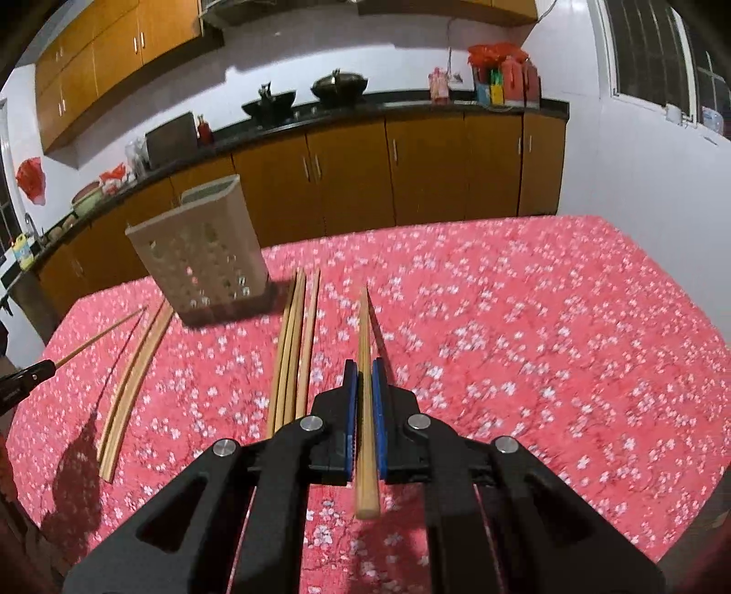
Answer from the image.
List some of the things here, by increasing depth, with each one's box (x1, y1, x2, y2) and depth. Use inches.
- red bottle: [500, 55, 525, 107]; 45.1 in
- yellow bottle: [490, 71, 504, 105]; 50.6 in
- red bottle: [197, 115, 213, 145]; 54.4 in

